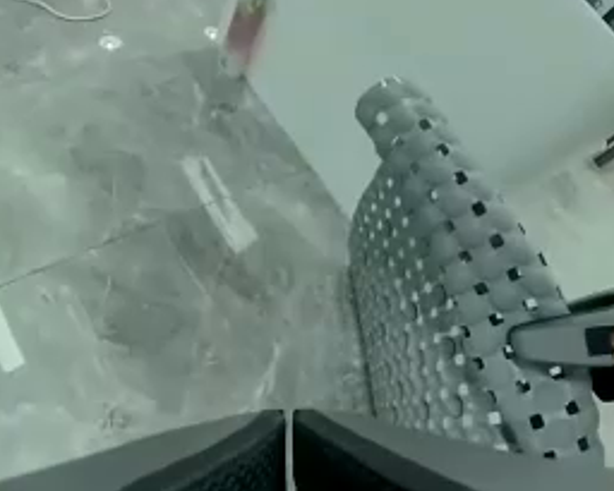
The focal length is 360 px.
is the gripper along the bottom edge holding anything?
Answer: No, its jaws look closed with nothing visible between them.
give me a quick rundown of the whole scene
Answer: A grey bumpy mat with square holes hangs next to a smooth white surface, and a second gripper-like tool reaches in to it from the right. The floor is grey and marbled with bright light reflections, and there's a blurry red and white object near the top. The camera's own dark jaws sit along the bottom edge.
Guess how far the surface at <603, 334> is from the lens. (Unit: m)
Answer: Close to 0.197 m.
Need depth of the surface at <514, 183> from the camera. (Unit: m)
Answer: Its depth is about 0.551 m.
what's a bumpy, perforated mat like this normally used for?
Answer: Preventing slips on wet surfaces
Am I right that the surface at <68, 149> is closer to the camera than the surface at <432, 22>, or not?
Answer: No.
